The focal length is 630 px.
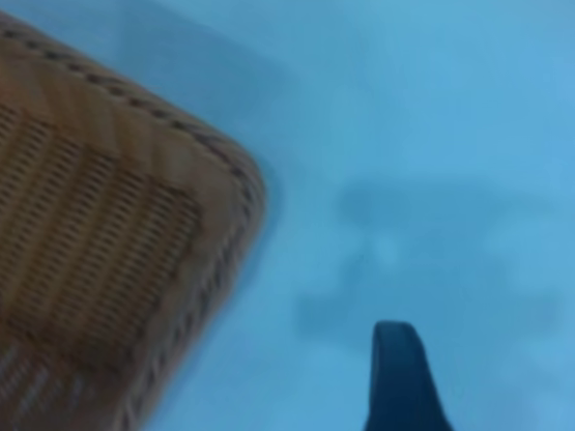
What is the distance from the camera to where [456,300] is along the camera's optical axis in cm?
38.1

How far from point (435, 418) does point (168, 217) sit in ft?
0.989

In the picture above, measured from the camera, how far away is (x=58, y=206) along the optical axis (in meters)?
0.381

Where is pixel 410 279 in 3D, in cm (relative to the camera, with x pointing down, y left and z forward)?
(3.8, -7.4, 38.2)

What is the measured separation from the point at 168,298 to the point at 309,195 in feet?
0.343

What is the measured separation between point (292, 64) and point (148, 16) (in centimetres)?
9.5

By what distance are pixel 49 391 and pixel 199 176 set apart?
6.04 inches

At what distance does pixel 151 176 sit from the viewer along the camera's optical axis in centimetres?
37.4

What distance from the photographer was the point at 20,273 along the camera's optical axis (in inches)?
15.01

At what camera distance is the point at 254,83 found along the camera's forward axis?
1.266ft

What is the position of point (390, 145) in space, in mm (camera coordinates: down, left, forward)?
(-42, -62, 382)

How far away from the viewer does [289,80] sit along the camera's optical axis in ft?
1.260

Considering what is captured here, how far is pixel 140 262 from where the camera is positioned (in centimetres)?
37.9

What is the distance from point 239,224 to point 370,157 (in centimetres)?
11.9

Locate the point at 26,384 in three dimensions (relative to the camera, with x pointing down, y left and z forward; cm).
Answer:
(9.6, 14.8, 35.8)

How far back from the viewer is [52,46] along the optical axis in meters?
0.302

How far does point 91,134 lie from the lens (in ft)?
1.189

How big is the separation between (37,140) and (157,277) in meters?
0.111
